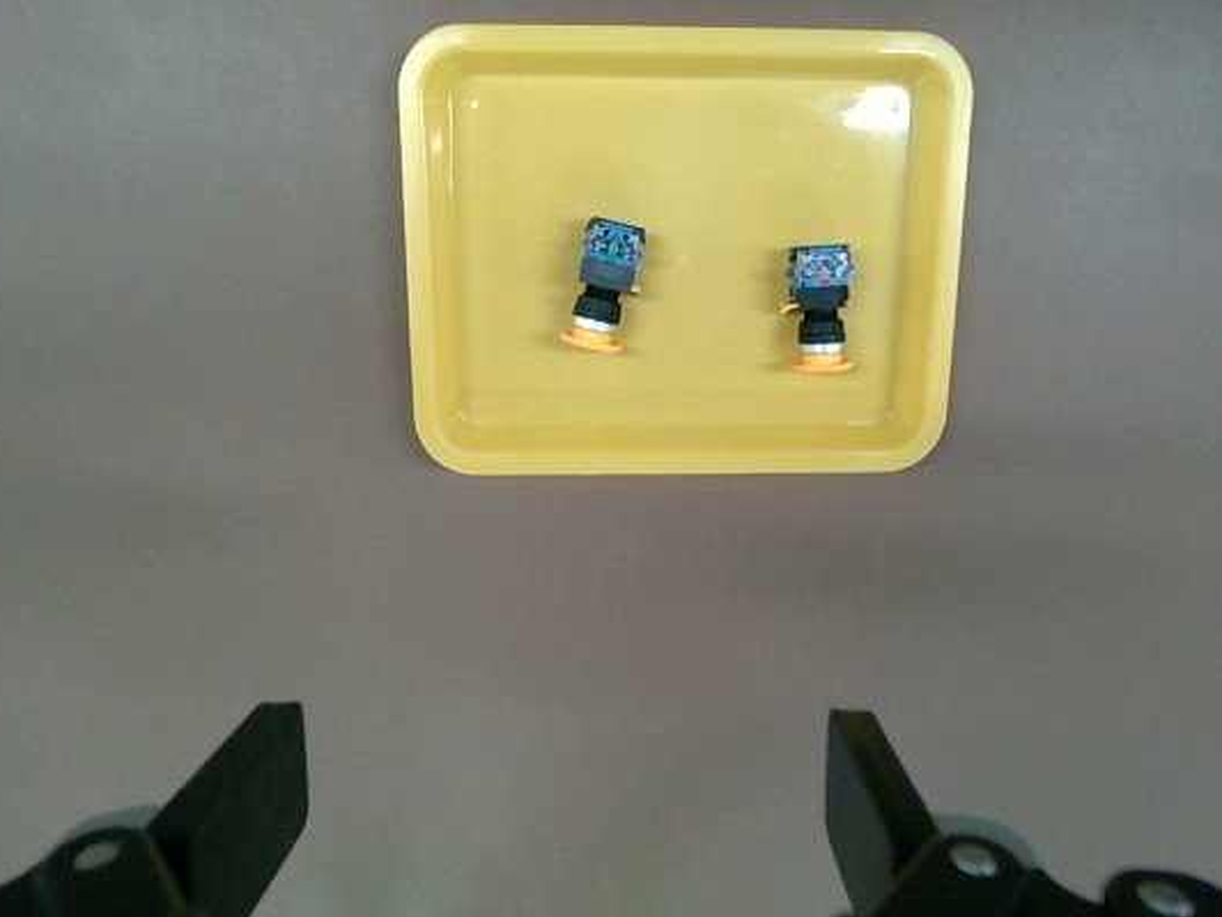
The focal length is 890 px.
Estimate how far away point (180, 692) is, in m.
0.608
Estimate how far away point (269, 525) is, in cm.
58.4
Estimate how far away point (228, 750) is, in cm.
13.1
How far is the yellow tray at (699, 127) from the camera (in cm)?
53.8
